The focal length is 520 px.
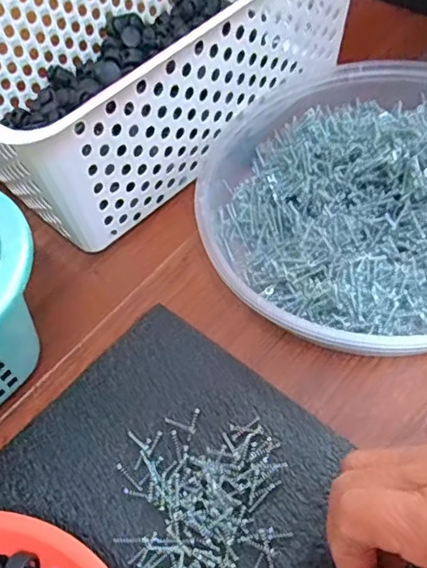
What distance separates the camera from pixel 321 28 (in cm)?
42.9

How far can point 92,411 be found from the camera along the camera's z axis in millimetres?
308

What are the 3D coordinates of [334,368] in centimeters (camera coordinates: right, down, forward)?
(7.5, 5.5, 32.2)

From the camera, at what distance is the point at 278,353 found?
0.332m

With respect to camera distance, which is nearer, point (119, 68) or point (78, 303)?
point (78, 303)

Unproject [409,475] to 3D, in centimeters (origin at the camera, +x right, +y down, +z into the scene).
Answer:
(7.7, 7.6, 19.7)

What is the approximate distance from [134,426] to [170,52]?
21.8 cm

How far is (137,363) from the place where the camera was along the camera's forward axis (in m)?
0.325

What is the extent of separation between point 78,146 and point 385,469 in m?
0.241

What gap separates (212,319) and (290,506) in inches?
5.46

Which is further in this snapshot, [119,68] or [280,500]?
[119,68]

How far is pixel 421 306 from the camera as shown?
1.060 ft

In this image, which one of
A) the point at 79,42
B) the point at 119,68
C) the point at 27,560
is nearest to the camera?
the point at 27,560

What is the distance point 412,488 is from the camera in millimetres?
188

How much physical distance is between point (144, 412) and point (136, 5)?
1.276ft

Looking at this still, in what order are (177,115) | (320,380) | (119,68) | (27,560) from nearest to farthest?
(27,560) < (320,380) < (177,115) < (119,68)

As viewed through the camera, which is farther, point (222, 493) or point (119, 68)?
point (119, 68)

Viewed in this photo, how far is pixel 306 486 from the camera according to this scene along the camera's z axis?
26.7cm

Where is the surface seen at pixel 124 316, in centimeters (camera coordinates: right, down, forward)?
(-6.2, 2.5, 36.2)

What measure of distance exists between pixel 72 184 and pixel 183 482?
0.193 m

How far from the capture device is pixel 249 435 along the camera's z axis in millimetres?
284

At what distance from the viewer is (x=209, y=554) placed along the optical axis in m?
0.245

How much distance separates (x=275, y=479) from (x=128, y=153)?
0.726 feet
